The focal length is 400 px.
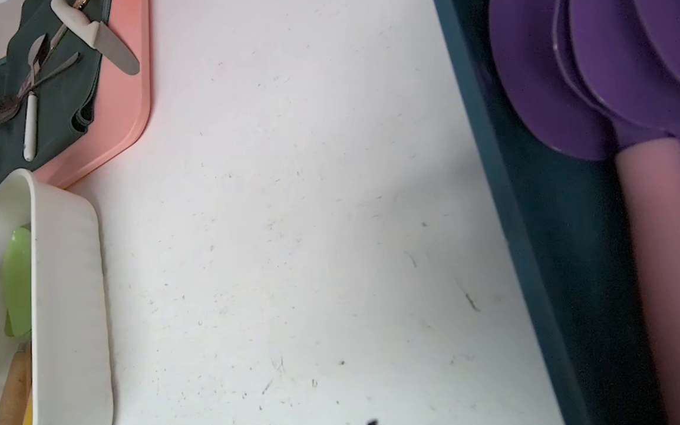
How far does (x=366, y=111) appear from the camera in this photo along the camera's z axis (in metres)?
0.237

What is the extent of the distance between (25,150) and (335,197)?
0.409m

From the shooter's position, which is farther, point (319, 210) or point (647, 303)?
point (319, 210)

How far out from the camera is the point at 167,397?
257 mm

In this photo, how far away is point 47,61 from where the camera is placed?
0.448 m

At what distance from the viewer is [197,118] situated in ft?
0.996

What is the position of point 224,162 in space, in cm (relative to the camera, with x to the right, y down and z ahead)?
(-8.6, -3.4, 28.0)

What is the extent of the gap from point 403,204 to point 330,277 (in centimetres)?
5.4

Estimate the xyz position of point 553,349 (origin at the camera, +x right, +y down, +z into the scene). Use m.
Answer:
(0.055, 0.034, 0.117)

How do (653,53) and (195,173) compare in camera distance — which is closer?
(653,53)

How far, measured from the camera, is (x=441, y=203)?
207 mm

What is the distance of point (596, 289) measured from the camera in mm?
172

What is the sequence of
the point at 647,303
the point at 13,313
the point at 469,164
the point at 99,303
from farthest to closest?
the point at 13,313 → the point at 99,303 → the point at 469,164 → the point at 647,303

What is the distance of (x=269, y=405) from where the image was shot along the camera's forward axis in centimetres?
22.2

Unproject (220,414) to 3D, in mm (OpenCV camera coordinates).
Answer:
(-75, 117, 235)

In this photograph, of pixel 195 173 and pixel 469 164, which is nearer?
pixel 469 164

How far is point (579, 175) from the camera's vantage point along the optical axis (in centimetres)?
18.2

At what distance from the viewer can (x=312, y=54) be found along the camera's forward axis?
26.4 centimetres

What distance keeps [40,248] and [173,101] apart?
0.501ft

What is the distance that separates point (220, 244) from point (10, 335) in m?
0.267

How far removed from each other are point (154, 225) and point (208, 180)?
64mm

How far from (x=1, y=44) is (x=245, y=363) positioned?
2.241 ft

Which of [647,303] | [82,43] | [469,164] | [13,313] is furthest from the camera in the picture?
[82,43]
